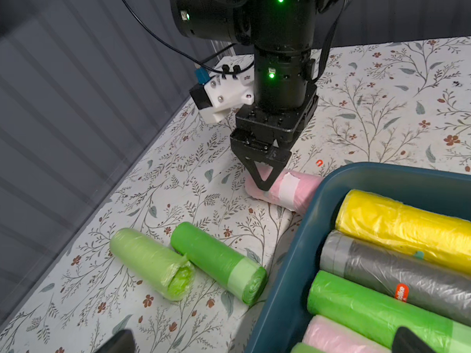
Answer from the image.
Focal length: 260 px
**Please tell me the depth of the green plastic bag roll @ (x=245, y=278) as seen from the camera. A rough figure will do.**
0.30 m

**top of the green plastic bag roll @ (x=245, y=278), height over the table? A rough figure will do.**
0.04 m

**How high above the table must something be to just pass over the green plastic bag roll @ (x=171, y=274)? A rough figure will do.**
0.05 m

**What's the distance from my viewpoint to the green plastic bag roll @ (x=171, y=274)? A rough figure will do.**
0.32 m

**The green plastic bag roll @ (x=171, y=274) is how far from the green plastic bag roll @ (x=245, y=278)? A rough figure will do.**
0.10 m

